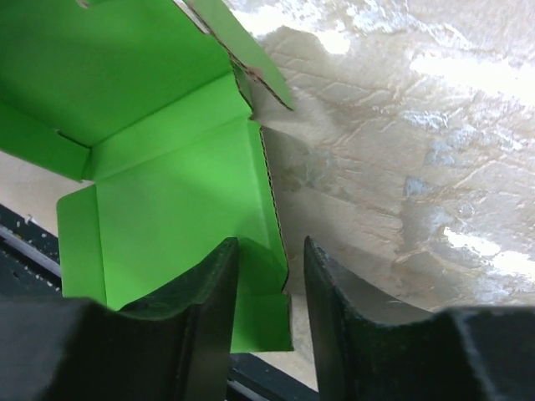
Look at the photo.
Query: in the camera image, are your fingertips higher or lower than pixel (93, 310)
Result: Higher
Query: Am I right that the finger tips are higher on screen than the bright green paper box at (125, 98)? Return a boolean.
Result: False
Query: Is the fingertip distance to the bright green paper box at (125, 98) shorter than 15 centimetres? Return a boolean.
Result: True
